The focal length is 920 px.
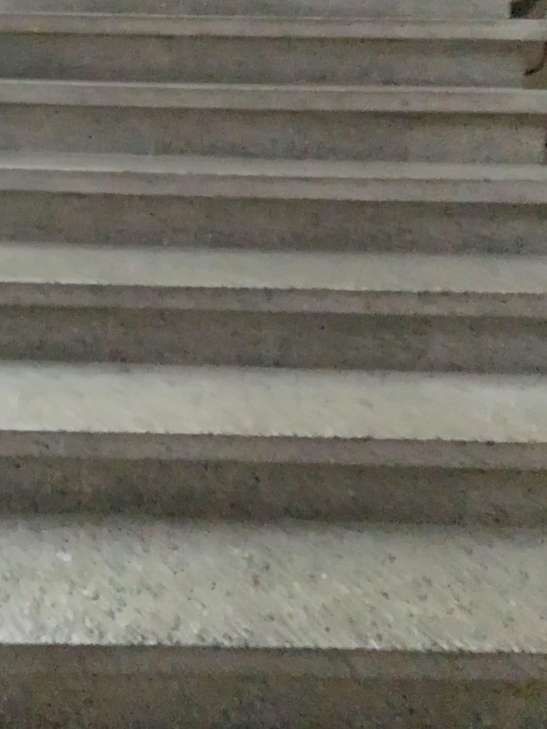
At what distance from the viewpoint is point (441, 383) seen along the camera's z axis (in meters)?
1.60

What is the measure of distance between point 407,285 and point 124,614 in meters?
0.81

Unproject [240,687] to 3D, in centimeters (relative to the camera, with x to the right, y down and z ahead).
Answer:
(-4, 42, 119)

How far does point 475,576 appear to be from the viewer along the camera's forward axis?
4.34ft

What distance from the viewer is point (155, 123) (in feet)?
7.20

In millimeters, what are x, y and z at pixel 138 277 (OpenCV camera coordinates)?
(-249, -160, 1675)

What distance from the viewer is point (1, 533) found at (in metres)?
1.40

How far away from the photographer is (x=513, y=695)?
120 cm

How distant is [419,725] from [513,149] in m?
1.35

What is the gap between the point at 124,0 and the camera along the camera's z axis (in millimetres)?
2569

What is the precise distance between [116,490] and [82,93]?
118 centimetres

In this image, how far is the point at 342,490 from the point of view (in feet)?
4.75

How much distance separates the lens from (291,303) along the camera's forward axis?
1.66 m

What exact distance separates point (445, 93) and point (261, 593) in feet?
4.43

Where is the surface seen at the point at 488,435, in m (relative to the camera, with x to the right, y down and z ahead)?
(0.33, 0.11, 1.42)

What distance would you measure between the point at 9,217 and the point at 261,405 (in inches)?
30.8

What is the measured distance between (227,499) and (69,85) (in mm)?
1284

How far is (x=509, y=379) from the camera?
5.35 ft
